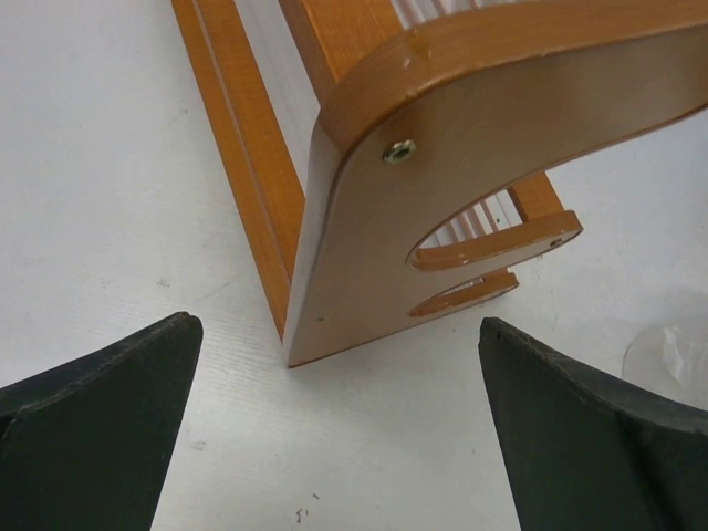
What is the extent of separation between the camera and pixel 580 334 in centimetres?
40.0

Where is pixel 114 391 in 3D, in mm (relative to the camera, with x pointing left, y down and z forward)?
(49, 26, 98)

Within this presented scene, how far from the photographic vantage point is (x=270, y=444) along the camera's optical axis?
1.088 ft

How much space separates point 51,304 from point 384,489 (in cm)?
27.1

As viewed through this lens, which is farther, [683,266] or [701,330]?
[683,266]

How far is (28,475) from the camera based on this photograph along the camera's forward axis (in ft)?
0.238

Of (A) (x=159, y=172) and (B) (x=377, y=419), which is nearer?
(B) (x=377, y=419)

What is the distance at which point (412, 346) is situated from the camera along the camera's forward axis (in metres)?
0.372

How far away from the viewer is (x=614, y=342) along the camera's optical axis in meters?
0.403

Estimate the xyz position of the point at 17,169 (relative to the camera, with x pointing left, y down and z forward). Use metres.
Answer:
(0.261, -0.074, 0.367)

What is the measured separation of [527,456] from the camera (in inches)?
4.22

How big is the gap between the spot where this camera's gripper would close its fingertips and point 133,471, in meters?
0.068

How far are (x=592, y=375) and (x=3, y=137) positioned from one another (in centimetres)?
44.4

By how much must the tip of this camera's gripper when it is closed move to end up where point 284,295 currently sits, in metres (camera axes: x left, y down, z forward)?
(0.043, 0.003, 0.189)

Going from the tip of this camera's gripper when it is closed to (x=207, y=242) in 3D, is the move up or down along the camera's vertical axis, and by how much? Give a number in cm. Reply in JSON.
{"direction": "up", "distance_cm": 3.6}

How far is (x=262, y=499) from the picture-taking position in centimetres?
31.9

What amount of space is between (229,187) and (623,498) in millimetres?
365

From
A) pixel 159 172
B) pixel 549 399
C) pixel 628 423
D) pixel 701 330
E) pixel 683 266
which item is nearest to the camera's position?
pixel 628 423

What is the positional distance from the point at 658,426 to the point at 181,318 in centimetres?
11.8

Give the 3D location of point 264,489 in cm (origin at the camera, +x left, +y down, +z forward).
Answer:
(6.0, 15.2, 32.1)

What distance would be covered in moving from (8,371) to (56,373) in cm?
28.8

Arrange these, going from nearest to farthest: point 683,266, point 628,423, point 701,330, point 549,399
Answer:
point 628,423
point 549,399
point 701,330
point 683,266

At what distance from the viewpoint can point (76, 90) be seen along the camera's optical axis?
0.397m

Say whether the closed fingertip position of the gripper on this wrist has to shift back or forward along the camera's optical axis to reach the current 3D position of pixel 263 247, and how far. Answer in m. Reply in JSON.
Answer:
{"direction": "forward", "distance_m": 0.203}

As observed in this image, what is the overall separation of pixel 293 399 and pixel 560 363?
10.61 inches

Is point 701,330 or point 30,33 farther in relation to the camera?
point 30,33

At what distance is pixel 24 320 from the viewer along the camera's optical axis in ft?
1.090
